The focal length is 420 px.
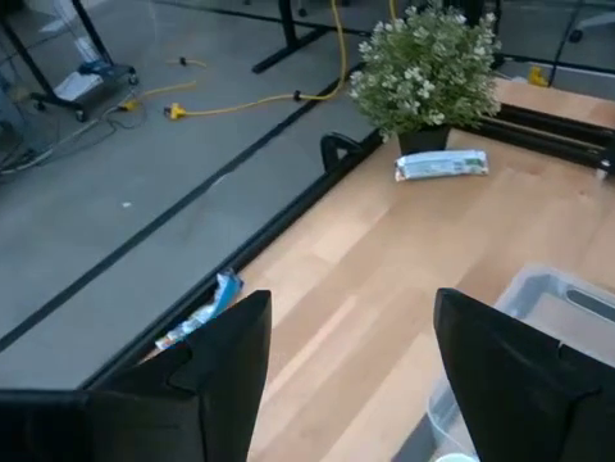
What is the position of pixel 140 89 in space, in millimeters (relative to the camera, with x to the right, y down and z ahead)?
(-1309, -1108, 3223)

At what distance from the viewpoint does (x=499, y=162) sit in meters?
0.638

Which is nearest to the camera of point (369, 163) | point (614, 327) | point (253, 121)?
point (614, 327)

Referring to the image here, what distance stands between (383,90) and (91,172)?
237.6 cm

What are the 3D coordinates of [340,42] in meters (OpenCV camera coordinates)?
(0.248, -1.434, 3.175)

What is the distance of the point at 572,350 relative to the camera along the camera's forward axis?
0.233ft

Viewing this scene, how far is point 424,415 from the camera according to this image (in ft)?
1.332

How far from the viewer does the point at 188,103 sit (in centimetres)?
291.4

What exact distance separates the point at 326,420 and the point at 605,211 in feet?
1.460

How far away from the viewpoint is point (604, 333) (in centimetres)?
43.1

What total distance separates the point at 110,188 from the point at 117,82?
1502 millimetres

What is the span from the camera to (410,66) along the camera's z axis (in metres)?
0.524

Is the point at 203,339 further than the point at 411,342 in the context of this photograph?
No

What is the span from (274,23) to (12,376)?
130.97 inches

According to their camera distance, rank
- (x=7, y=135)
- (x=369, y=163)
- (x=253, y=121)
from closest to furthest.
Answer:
1. (x=369, y=163)
2. (x=253, y=121)
3. (x=7, y=135)

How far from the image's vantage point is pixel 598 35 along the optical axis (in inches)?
98.42

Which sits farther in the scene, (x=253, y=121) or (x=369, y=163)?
(x=253, y=121)

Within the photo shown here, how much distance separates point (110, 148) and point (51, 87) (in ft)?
3.730

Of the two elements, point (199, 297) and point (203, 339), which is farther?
point (199, 297)

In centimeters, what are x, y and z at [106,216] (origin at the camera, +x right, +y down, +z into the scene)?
(-103.8, -7.6, 212.6)

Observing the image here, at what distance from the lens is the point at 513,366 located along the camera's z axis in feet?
0.233

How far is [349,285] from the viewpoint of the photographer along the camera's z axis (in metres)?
0.528

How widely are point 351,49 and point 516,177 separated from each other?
276.1 centimetres
